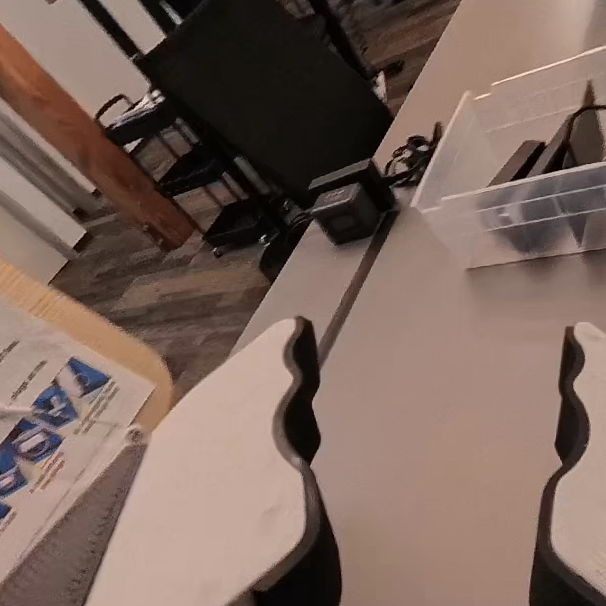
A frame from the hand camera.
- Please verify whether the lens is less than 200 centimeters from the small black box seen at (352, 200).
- Yes.
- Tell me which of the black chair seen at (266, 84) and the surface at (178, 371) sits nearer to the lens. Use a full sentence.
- The black chair seen at (266, 84) and the surface at (178, 371) differ in depth, and the closer of them is the black chair seen at (266, 84).
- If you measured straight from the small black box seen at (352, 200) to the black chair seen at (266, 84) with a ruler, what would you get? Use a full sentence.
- The distance from the small black box seen at (352, 200) to the black chair seen at (266, 84) is 49.3 centimeters.
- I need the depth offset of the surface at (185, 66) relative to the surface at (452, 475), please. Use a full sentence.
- The camera's distance to the surface at (185, 66) is greater than its distance to the surface at (452, 475) by 61.6 centimeters.
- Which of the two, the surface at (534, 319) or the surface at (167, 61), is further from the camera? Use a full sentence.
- Comparing how far the surface at (534, 319) and the surface at (167, 61) are from the camera, the farther is the surface at (167, 61).
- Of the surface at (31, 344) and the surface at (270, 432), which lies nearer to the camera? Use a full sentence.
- Of the surface at (31, 344) and the surface at (270, 432), nearest the camera position is the surface at (270, 432).
